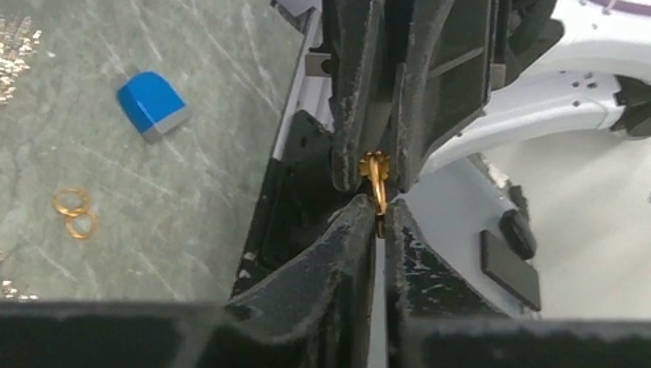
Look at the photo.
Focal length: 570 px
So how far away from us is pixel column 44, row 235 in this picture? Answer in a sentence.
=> In this image, the depth of pixel column 44, row 235 is roughly 16 inches.
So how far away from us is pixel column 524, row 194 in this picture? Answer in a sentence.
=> In this image, the depth of pixel column 524, row 194 is roughly 44 inches.
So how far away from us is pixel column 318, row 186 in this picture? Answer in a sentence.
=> In this image, the depth of pixel column 318, row 186 is roughly 23 inches.
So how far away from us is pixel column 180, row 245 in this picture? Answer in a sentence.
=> In this image, the depth of pixel column 180, row 245 is roughly 19 inches.
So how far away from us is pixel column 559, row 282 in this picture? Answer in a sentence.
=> In this image, the depth of pixel column 559, row 282 is roughly 54 inches.
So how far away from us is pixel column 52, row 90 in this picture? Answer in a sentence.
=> In this image, the depth of pixel column 52, row 90 is roughly 18 inches.
